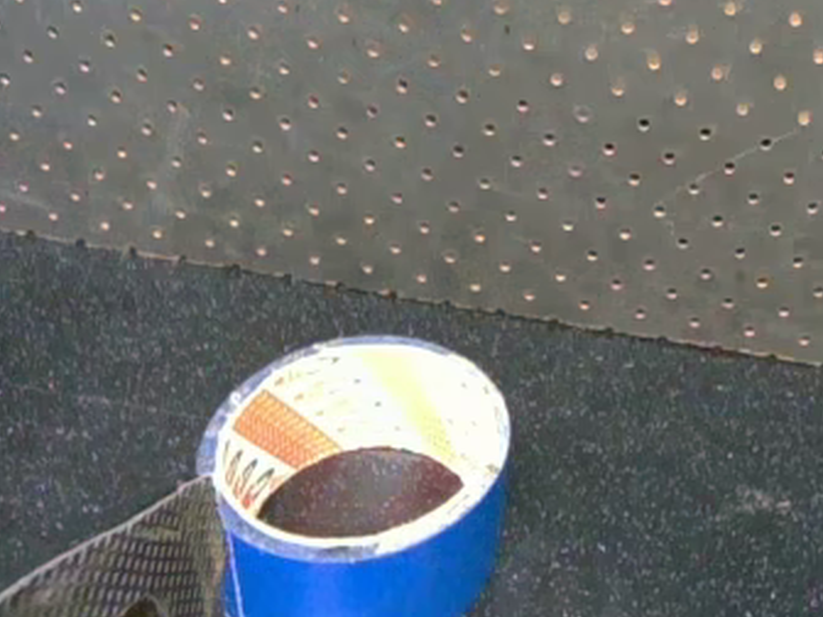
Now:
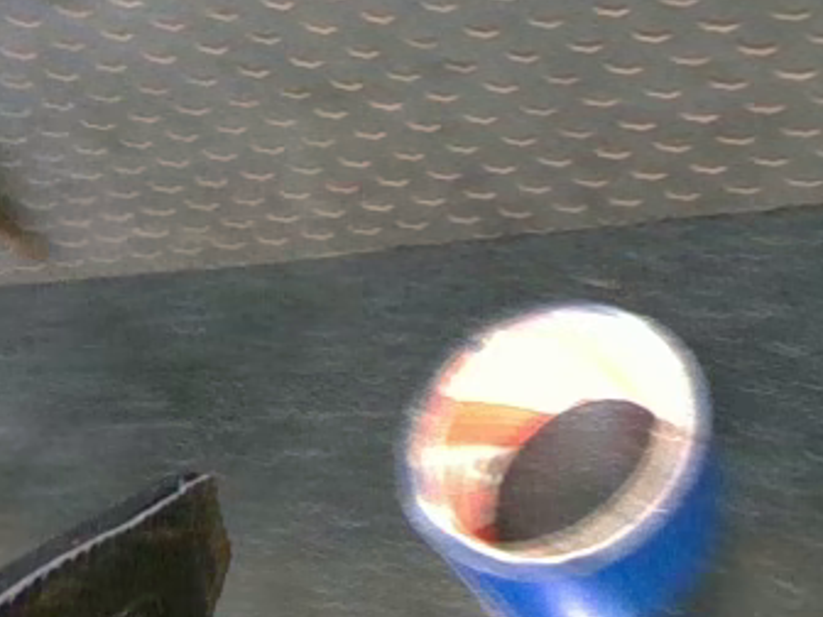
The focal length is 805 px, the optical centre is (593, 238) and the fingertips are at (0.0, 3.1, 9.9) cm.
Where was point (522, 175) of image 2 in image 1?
[386, 231]
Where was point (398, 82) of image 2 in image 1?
[303, 105]
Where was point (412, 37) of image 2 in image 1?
[335, 70]
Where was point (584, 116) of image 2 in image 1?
[463, 192]
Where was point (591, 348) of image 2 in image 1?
[413, 382]
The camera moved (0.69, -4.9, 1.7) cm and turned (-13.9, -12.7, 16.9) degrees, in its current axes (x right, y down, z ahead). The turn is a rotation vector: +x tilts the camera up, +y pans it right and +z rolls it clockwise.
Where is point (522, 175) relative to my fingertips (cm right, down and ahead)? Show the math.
Match in image 1: (386, 231)
Lens distortion: small
With the camera's turn undone = (386, 231) rotated by (13.9, 12.7, -16.9) degrees = (543, 72)
Parallax in y = 72 - 175 = -103 px
Pixels from centre = 72 - 238 = -166 px
Depth = (focal length · move down - pixels from centre · move ahead) / parallax = (805 · (-4.9) - (-166) · 1.7) / (-103) = (-3944.5 - (-282.2)) / (-103) = -3662.3 / (-103) = 35.6 cm
Right of the camera = (x - centre x) · depth / focal length = (522 - 593) · 35.6 / 805 = -3.1 cm
Down from the camera = (y - centre y) · depth / focal length = (175 - 238) · 35.6 / 805 = -2.8 cm
Offset = (right, down, depth) - fingertips = (-3.1, -2.8, 35.6) - (0.0, 3.1, 9.9) = (-3.1, -5.9, 25.7) cm
Between the fingers? no
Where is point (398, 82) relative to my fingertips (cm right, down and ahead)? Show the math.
Match in image 1: (303, 105)
Lens distortion: small
With the camera's turn undone = (303, 105) rotated by (13.9, 12.7, -16.9) degrees = (426, -24)
Parallax in y = -24 - 82 = -106 px
Pixels from centre = -24 - 238 = -262 px
Depth = (focal length · move down - pixels from centre · move ahead) / parallax = (805 · (-4.9) - (-262) · 1.7) / (-106) = (-3944.5 - (-445.4)) / (-106) = -3499.1 / (-106) = 33.0 cm
Right of the camera = (x - centre x) · depth / focal length = (398 - 593) · 33.0 / 805 = -8.0 cm
Down from the camera = (y - centre y) · depth / focal length = (82 - 238) · 33.0 / 805 = -6.4 cm
Offset = (right, down, depth) - fingertips = (-8.0, -6.4, 33.0) - (0.0, 3.1, 9.9) = (-8.0, -9.5, 23.1) cm
Between the fingers? no
